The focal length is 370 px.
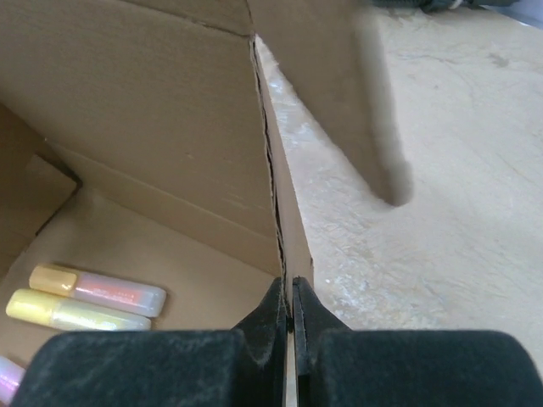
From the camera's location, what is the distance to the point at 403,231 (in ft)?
0.995

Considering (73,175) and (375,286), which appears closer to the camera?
(375,286)

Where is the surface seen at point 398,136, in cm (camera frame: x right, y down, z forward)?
(12.3, -6.4, 34.9)

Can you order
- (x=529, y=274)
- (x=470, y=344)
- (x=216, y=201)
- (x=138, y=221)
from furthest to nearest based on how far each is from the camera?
1. (x=138, y=221)
2. (x=529, y=274)
3. (x=216, y=201)
4. (x=470, y=344)

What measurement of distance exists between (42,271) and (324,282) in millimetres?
236

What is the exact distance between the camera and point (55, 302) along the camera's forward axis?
1.004 ft

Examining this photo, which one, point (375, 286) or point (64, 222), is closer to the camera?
point (375, 286)

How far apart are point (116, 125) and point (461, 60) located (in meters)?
0.359

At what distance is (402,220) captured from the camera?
30.8 centimetres

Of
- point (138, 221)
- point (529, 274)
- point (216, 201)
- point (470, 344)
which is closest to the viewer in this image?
point (470, 344)

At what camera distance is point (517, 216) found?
293 mm

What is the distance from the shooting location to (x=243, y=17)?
0.092 meters

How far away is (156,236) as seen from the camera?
338mm

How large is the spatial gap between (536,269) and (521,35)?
10.74 inches

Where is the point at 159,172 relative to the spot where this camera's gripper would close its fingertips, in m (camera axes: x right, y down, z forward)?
(-0.073, -0.046, 0.074)

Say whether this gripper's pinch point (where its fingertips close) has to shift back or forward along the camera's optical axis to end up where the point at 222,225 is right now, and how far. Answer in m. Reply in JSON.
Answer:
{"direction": "forward", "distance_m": 0.105}

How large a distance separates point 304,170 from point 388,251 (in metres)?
0.109

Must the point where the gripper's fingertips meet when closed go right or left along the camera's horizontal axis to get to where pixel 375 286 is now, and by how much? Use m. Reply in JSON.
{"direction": "right", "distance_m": 0.074}

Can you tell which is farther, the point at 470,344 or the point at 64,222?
the point at 64,222

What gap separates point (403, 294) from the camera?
27.9 cm

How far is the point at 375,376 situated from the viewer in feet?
0.102

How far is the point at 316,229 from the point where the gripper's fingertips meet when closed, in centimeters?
17.2

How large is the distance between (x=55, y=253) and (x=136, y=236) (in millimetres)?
73

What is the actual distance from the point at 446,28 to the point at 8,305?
0.512m

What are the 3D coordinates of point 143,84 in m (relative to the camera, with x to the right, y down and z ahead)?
(-0.048, -0.045, 0.143)

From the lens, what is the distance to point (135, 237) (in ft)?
1.118

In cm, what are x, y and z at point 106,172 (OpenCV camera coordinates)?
(-12.3, -2.3, 28.3)
